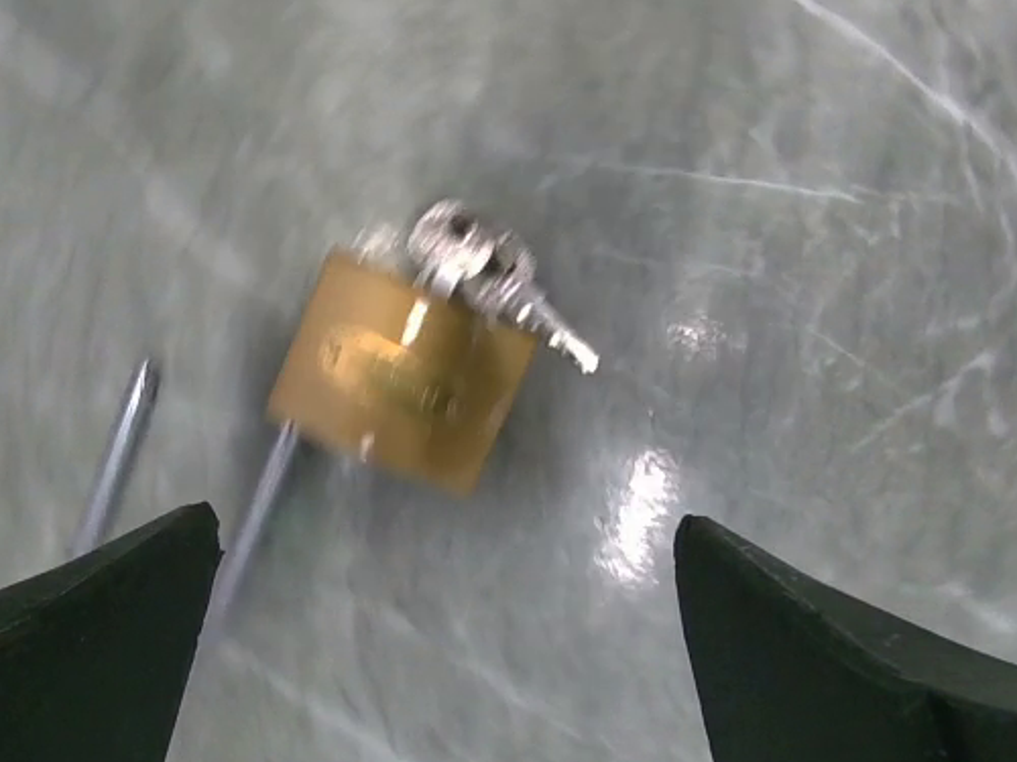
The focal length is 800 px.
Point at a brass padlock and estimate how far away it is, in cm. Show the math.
Position in the image: (401, 378)
Edges: (297, 331), (503, 420)
Size in the image = √((503 - 297)² + (420 - 331)²) = 224 px
True size ≈ 5.6 cm
Depth = focal length × true size / size in the image = 800 × 5.6 / 224 = 20.0 cm
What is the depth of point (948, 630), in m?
0.23
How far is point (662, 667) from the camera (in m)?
0.23
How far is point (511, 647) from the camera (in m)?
0.23
